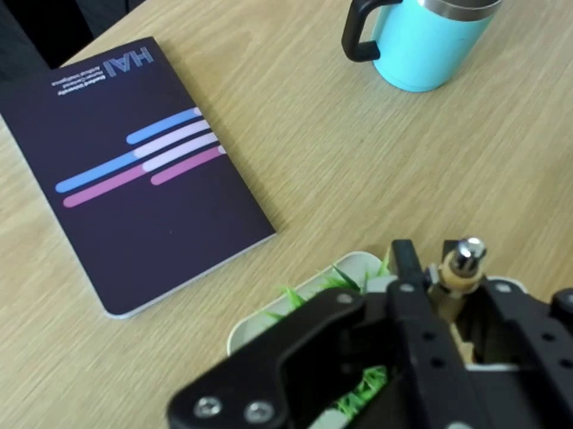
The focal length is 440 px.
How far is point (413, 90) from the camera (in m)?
0.43
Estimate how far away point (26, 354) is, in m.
0.30
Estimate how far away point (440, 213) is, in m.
0.40
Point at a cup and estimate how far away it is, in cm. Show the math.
Pixel: (428, 30)
Endpoints: (342, 46), (473, 46)
Span in the image = 473 - 342 = 131 px
Actual span ≈ 11.1 cm
Depth = focal length * actual span / span in the image = 440 * 11.1 / 131 = 37.3 cm
